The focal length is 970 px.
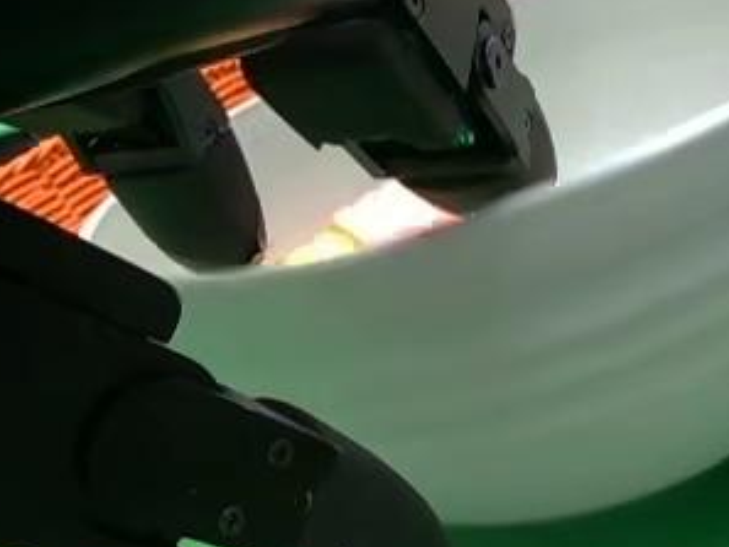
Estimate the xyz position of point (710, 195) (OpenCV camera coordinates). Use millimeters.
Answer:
(51, -12, 143)

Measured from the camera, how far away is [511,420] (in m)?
0.163

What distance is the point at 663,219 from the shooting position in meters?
0.143

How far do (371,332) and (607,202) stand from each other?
4.1 centimetres

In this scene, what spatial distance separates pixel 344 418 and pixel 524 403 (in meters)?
0.031

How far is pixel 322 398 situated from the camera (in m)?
0.166

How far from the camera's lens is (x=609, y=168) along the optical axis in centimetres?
13.8

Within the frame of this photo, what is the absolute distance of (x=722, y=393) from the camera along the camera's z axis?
167mm

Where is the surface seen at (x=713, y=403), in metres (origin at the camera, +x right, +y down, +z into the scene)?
(0.060, 0.023, 0.167)

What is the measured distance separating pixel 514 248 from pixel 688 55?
0.567ft

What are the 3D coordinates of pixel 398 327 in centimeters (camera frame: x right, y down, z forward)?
(0.5, 0.8, 15.1)

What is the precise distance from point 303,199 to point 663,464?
157mm

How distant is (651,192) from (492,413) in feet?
0.151

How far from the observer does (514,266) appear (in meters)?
0.144

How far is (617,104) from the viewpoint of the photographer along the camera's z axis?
304mm

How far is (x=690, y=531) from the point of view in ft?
0.670

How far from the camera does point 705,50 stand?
0.281 metres
